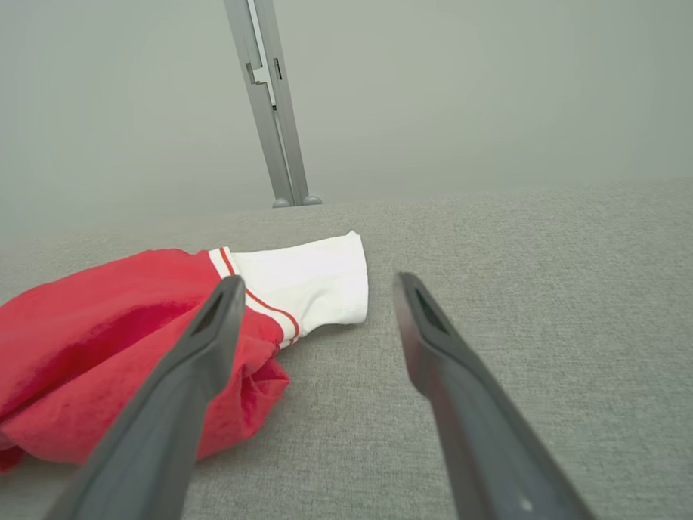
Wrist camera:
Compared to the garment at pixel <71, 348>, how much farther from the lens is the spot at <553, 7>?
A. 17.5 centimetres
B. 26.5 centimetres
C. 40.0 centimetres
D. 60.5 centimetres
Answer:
C.
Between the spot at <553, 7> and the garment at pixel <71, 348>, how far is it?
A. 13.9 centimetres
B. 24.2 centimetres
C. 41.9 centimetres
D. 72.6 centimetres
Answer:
D.
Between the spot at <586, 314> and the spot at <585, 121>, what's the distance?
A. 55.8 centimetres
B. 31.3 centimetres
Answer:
A.
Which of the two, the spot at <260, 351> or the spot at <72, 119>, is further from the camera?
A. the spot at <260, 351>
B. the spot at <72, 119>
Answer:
B.
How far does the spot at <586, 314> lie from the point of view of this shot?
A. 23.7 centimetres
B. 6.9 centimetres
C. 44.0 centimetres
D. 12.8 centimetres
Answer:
A.
